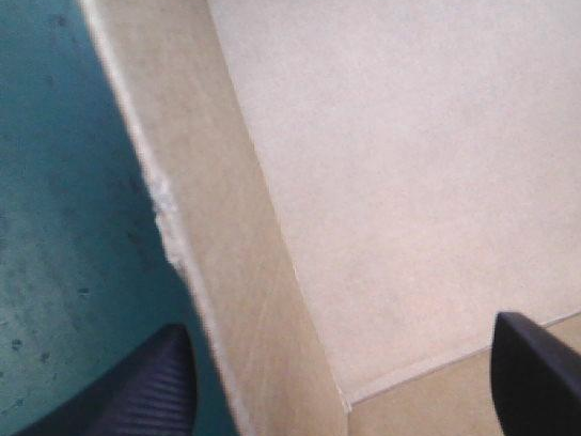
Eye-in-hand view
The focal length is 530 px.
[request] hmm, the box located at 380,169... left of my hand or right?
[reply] From what I can see, right.
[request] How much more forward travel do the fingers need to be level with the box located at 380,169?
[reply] 102 mm in the pointing direction.
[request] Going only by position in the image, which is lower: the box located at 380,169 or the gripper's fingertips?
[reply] In the image, the gripper's fingertips appear lower than the box located at 380,169.
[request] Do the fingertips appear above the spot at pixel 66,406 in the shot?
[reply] Yes.
